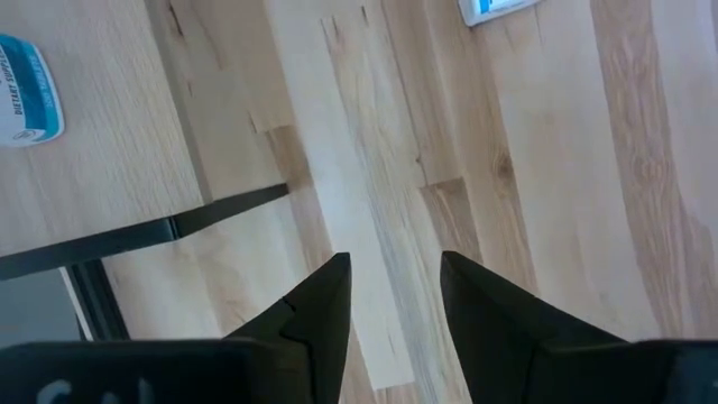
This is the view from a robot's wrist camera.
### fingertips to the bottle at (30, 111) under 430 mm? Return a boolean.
True

